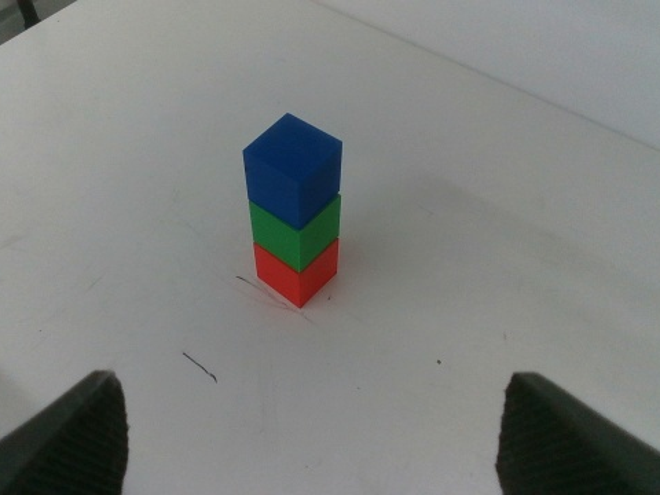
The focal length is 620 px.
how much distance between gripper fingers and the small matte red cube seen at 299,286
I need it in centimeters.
37.9
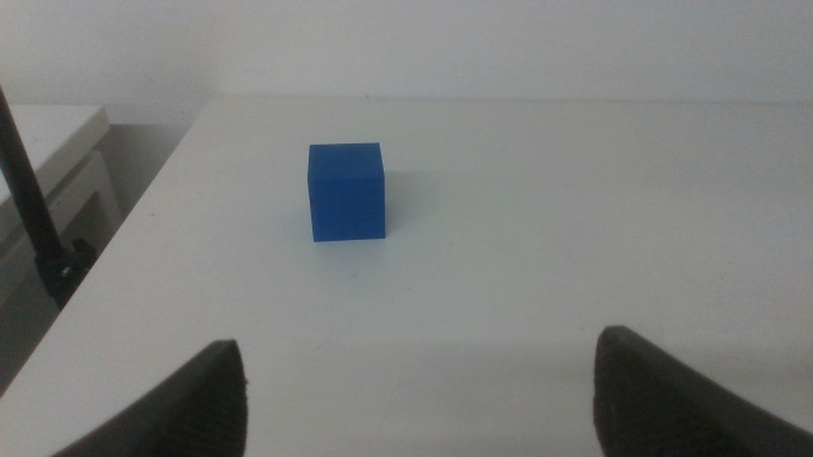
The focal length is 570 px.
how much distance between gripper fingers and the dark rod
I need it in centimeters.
42.2
